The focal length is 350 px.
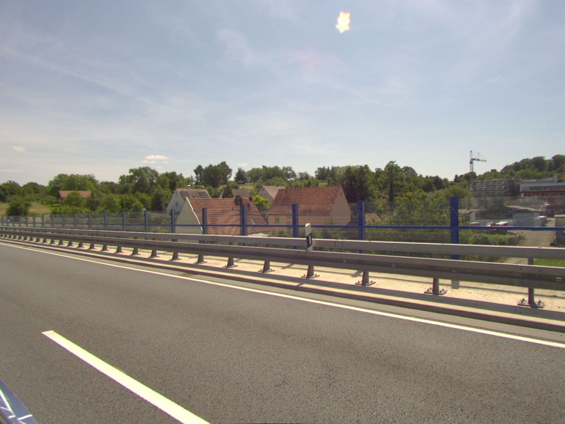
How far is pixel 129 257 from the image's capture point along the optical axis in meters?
12.6

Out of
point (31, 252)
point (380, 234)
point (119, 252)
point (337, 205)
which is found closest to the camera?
point (119, 252)

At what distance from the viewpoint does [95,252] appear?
14.7 metres

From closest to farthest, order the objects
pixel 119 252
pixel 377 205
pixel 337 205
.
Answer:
1. pixel 119 252
2. pixel 337 205
3. pixel 377 205

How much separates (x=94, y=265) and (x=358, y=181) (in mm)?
69034

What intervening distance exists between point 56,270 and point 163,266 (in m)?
3.24

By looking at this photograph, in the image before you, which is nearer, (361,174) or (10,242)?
(10,242)

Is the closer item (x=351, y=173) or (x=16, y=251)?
(x=16, y=251)

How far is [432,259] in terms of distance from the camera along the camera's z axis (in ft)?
19.1

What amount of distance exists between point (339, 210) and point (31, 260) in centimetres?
5886

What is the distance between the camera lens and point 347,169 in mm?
79778

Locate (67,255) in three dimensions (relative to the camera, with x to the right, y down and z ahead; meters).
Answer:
(-9.04, 1.78, 14.65)

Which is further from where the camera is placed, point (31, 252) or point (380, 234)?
point (380, 234)

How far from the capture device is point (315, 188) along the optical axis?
7157 cm

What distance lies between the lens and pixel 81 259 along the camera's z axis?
1331cm

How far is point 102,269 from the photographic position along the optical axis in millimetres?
10354

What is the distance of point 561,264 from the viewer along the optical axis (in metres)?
4.76

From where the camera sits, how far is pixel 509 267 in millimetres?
5091

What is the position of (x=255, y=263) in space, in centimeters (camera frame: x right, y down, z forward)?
(-76, 138, 976)

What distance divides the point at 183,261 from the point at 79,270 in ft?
9.79

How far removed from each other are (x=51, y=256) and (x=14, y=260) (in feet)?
4.80

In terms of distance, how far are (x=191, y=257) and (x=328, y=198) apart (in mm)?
57711

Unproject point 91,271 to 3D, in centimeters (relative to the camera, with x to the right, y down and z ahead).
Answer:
(-560, 170, 1025)
